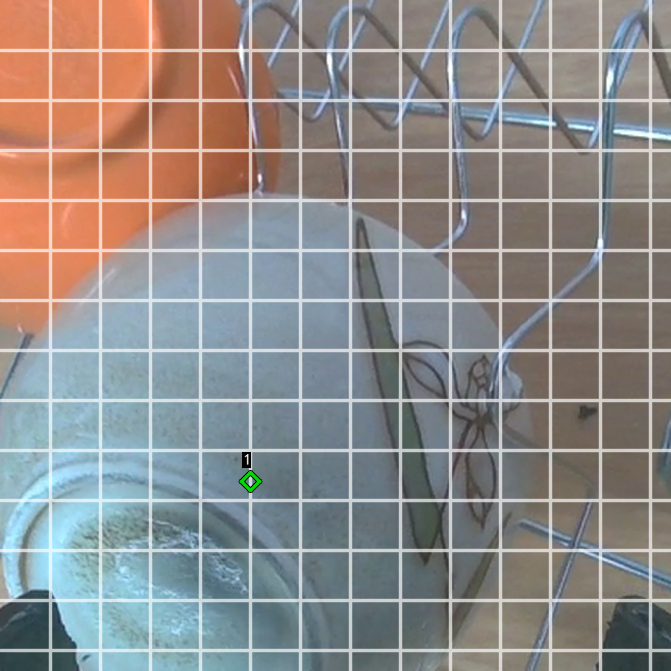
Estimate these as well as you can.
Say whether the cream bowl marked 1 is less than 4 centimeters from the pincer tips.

yes

